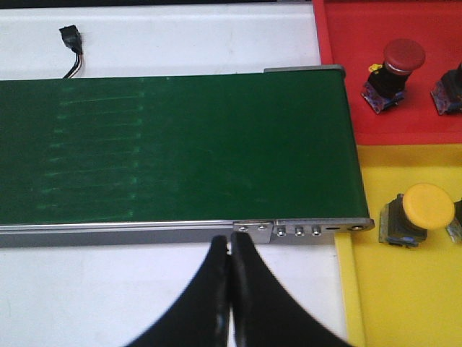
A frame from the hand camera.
**Question:** If I flick the yellow tray near (403, 292) sideways toward whichever left-or-right border of the image is farthest, does it go left or right?
**Answer:** Left.

**Question:** A hand reaching in from which edge of the photo is less likely to knock the yellow tray near (403, 292), left or right?
**Answer:** Left.

